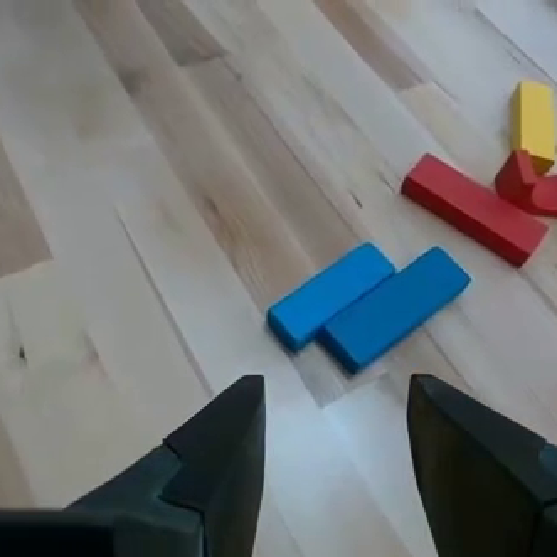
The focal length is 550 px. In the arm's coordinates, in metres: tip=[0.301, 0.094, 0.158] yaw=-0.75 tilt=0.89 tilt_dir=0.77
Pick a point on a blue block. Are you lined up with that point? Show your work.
Blue block: at (344, 283)
Where the gripper would land if lowered straight down: (281, 525)
Gap right in the image ≈ 0.032 m
Gap up in the image ≈ 0.124 m
Image right, in the arm's axes = (cos(yaw), sin(yaw)) = (cos(-0.75), sin(-0.75)) = (0.732, -0.682)
Image up, in the arm's axes = (-sin(yaw), cos(yaw)) = (0.682, 0.732)
Move = gap right × image right + gap up × image up = 0.032 × (0.732, -0.682) + 0.124 × (0.682, 0.732) = (0.108, 0.069) m
Target = tip + move = (0.301, 0.094) + (0.108, 0.069) = (0.409, 0.163) m
Distance to move = √(0.108² + 0.069²) = 0.128 m
Lined up (within 0.02 m)? 0.128 ≥ 0.02, so no
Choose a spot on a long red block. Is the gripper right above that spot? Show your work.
Long red block: at (463, 202)
Where the gripper would land if lowered straight down: (281, 525)
Gap right in the image ≈ 0.111 m
Gap up in the image ≈ 0.188 m
Image right, in the arm's axes = (cos(yaw), sin(yaw)) = (cos(-0.75), sin(-0.75)) = (0.732, -0.682)
Image up, in the arm's axes = (-sin(yaw), cos(yaw)) = (0.682, 0.732)
Move = gap right × image right + gap up × image up = 0.111 × (0.732, -0.682) + 0.188 × (0.682, 0.732) = (0.209, 0.062) m
Target = tip + move = (0.301, 0.094) + (0.209, 0.062) = (0.510, 0.156) m
Distance to move = √(0.209² + 0.062²) = 0.218 m
Lined up (within 0.02 m)? 0.218 ≥ 0.02, so no
